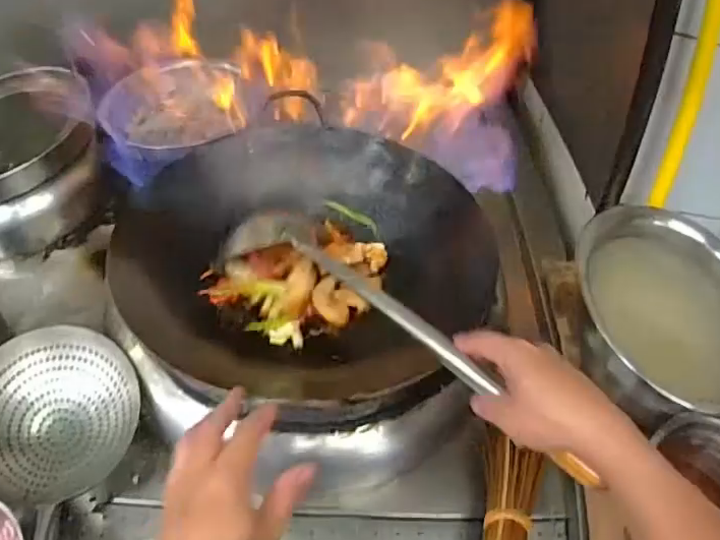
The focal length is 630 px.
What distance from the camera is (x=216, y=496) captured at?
1.204 feet

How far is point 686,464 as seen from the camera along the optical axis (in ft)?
1.966

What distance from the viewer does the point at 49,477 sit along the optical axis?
0.651 metres

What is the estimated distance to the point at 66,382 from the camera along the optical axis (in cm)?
73.3

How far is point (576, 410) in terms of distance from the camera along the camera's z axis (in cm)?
42.9

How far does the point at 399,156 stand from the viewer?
0.847 m

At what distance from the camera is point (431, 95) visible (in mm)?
863

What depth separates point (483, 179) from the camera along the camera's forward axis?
814mm
